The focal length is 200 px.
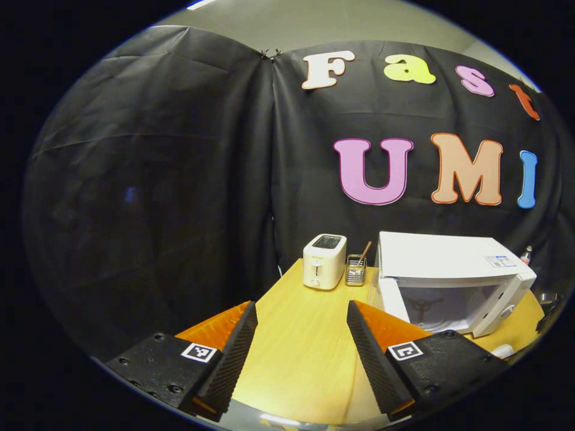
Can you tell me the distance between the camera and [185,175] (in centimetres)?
52.9

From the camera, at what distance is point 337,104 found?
67.7 centimetres

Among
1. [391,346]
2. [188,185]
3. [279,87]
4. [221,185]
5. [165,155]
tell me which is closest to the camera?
[391,346]

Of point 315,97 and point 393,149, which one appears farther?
point 315,97

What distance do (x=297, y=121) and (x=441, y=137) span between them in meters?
0.623

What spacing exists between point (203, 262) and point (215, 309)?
22.3cm

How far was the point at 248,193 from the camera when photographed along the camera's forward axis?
0.775 metres

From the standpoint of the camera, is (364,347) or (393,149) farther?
(393,149)

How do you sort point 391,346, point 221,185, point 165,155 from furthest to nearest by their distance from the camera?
point 221,185 > point 165,155 > point 391,346

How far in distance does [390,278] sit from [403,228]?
18.90 inches

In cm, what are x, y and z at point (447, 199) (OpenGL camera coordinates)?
(59.5, 7.3, -52.8)

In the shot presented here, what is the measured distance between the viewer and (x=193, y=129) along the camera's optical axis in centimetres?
52.5

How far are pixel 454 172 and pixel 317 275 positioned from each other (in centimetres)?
66.8

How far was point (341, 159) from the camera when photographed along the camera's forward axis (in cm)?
73.1

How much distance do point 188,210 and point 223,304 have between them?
0.418 meters

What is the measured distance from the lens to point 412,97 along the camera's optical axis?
1.646 ft

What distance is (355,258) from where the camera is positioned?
0.653 m

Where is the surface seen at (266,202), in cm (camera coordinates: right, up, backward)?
(-9.3, 6.5, -84.6)

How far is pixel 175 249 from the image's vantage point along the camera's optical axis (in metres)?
0.496

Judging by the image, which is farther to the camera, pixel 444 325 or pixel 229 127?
pixel 229 127

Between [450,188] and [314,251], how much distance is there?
1.901ft

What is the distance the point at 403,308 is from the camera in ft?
0.630

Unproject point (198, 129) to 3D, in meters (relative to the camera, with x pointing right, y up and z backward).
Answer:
(-0.309, 0.332, -0.542)
